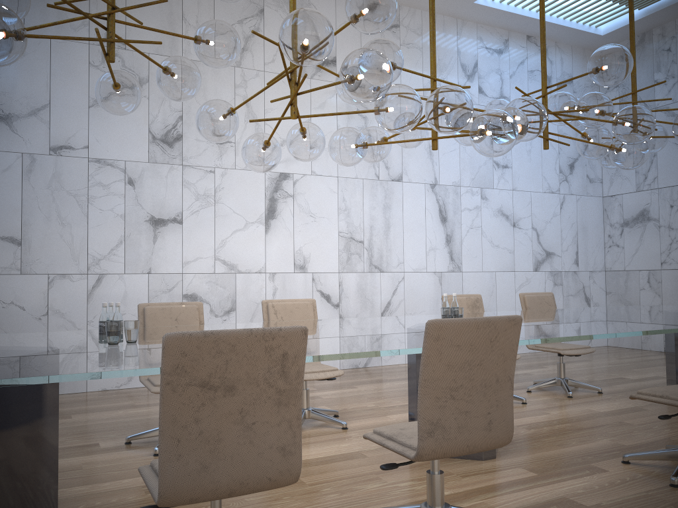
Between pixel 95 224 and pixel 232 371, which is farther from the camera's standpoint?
pixel 95 224

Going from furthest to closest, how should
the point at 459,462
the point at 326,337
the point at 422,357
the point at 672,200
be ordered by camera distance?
1. the point at 672,200
2. the point at 459,462
3. the point at 326,337
4. the point at 422,357

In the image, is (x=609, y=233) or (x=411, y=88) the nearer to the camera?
(x=411, y=88)

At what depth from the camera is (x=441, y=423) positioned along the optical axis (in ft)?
7.73

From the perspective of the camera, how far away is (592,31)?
9.25 m

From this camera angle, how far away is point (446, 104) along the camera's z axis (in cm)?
333

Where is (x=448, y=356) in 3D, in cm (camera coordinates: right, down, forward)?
(44, 41, 234)

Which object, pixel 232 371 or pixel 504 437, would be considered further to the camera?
pixel 504 437

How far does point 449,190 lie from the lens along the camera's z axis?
8473 mm

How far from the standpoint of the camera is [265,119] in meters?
3.68

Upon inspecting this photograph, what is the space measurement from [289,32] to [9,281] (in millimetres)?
4562

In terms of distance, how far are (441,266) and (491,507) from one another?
18.2 ft

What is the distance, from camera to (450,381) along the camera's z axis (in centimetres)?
237

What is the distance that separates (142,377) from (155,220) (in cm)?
266

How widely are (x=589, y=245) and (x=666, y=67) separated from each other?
2.93 meters

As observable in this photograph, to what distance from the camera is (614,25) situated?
9150 mm

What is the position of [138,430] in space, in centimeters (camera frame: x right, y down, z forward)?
(-155, 137, 456)

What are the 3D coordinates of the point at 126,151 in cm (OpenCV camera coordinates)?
(-235, -113, 650)

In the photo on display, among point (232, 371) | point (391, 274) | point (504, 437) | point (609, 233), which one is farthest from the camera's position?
point (609, 233)

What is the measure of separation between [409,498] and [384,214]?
521cm

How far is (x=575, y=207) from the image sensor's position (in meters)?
9.60

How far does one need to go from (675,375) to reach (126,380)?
17.8 ft

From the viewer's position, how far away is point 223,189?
697cm
